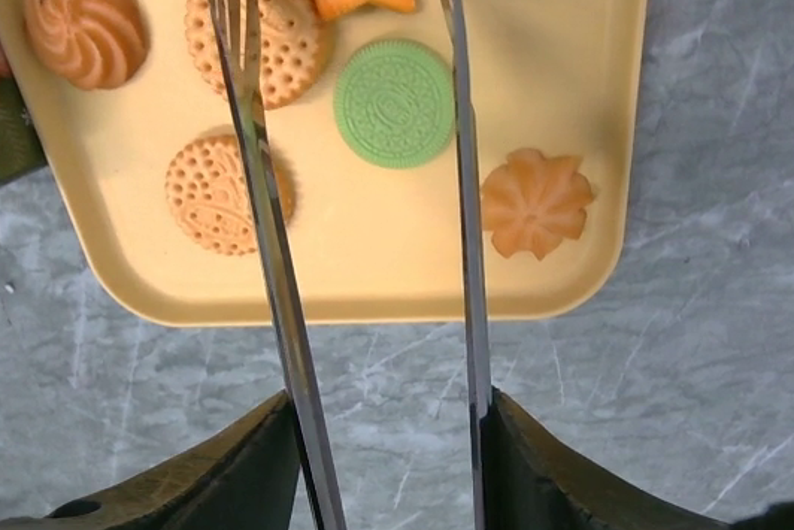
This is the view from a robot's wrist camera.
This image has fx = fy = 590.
If the round brown cookie at column 208, row 196 slid a bit leftward in the camera's view, would the room between it and the gripper become larger or smaller?
Larger
From the camera's view, if a tape measure were pulled out from the round brown cookie at column 208, row 196 to reach the gripper, which way would it extend, left or right?
Right
Which side, left or right, should the arm veer to avoid clipping the tray at column 555, row 42?
Left
